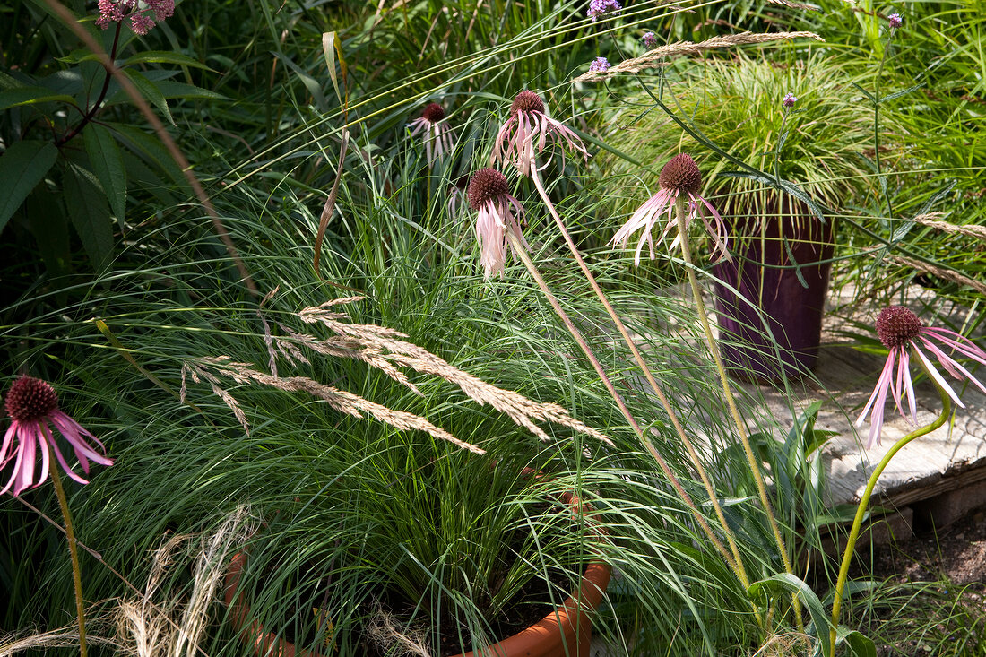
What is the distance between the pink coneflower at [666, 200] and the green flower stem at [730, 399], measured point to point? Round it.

Roughly 0.21 m

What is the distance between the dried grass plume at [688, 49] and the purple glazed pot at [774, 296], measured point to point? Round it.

Roughly 0.95 m

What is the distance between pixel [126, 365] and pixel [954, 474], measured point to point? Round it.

Roughly 1.28 m

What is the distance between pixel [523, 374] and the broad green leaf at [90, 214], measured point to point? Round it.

Roughly 0.58 m

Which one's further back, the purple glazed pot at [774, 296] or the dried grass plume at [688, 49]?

The purple glazed pot

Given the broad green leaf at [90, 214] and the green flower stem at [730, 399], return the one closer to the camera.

The green flower stem

